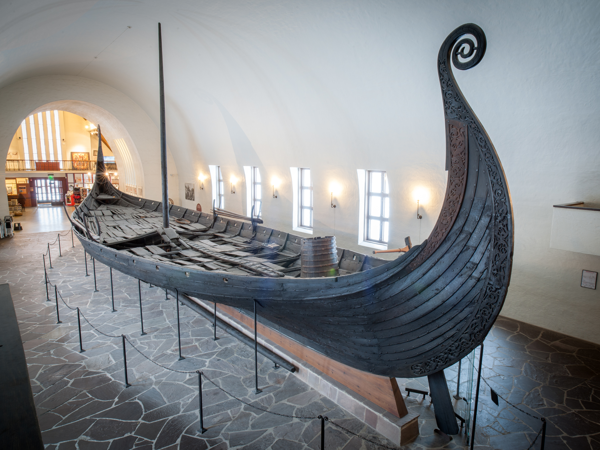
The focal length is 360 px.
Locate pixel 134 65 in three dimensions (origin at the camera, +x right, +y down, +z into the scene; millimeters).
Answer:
(-5654, -5441, 12176)

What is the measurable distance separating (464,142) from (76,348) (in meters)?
5.94

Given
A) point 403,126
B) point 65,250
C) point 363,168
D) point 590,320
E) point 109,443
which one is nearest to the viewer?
point 109,443

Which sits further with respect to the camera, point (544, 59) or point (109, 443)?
point (544, 59)

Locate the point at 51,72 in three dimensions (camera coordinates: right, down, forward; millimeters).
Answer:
(-9140, -5597, 13143)

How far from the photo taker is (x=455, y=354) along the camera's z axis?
2.95 metres

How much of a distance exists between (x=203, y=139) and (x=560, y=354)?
40.9ft

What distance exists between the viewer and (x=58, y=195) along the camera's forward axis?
2609 cm

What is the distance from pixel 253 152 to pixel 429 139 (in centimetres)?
636

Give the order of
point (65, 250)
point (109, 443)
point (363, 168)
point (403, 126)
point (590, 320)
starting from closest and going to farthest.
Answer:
point (109, 443), point (590, 320), point (403, 126), point (363, 168), point (65, 250)

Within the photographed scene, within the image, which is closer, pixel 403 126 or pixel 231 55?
pixel 403 126

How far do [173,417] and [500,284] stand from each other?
356cm

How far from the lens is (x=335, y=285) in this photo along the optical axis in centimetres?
334

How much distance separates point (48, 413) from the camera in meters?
3.97

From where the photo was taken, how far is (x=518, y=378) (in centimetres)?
463

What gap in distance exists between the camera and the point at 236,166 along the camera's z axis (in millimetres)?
12913

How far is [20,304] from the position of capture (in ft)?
23.5

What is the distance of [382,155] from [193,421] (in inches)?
239

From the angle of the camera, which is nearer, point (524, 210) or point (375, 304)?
point (375, 304)

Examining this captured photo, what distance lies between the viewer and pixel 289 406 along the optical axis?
408cm

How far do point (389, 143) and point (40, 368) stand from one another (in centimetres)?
702

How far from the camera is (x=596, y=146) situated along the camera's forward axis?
486 centimetres

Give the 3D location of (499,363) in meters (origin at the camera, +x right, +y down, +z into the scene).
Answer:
(2.82, 1.95, 5.01)
